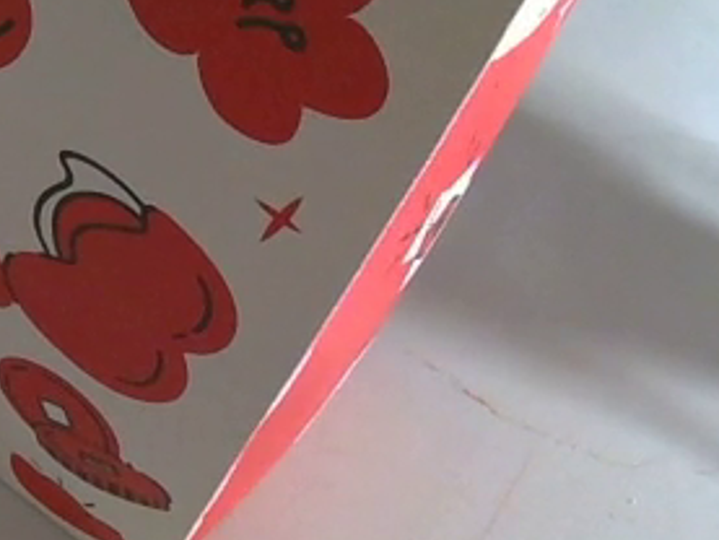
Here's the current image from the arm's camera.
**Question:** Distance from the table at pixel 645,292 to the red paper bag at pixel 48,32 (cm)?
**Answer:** It comes to 31.0 cm.

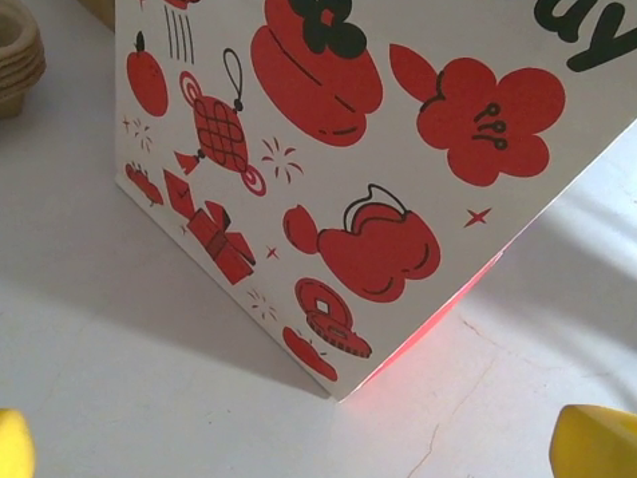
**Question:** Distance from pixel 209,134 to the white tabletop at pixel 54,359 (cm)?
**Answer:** It comes to 15.1 cm.

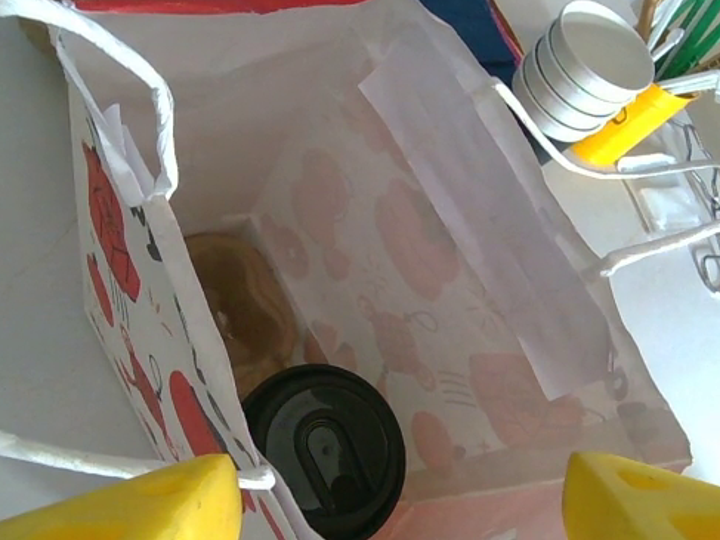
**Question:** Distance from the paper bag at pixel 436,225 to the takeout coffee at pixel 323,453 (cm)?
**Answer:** It comes to 12.4 cm.

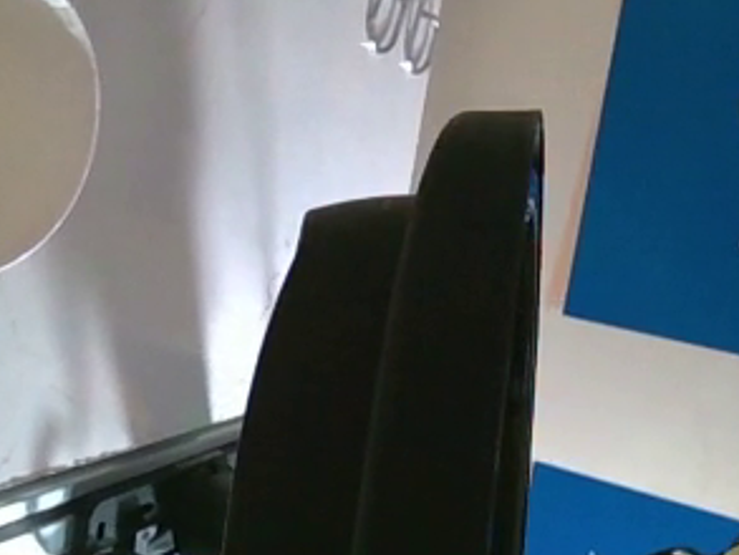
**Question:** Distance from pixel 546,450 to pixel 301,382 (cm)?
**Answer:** It comes to 78.0 cm.

